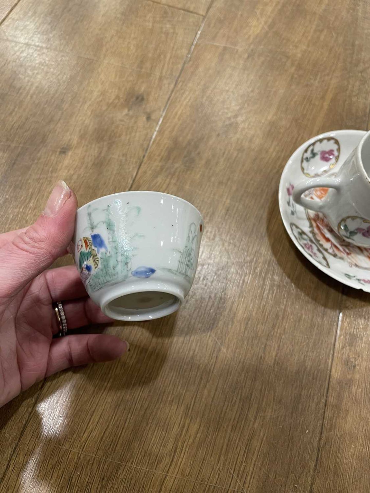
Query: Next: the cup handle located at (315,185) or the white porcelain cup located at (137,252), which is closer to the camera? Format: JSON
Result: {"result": "white porcelain cup"}
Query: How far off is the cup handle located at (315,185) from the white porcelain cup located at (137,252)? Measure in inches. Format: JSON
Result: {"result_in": 5.4}
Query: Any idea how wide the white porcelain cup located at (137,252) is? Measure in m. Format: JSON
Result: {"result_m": 0.073}
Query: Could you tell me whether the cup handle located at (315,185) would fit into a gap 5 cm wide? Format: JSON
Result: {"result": true}
